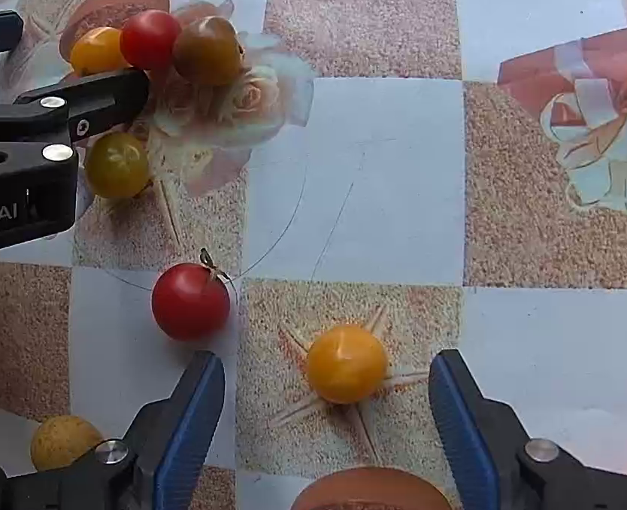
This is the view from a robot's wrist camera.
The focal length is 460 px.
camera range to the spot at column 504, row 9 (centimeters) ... 13
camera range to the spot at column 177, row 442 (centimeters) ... 8
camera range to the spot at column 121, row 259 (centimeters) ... 15
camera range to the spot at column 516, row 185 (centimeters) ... 13
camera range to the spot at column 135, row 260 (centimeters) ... 15
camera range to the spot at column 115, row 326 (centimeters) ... 15
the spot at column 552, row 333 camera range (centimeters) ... 13
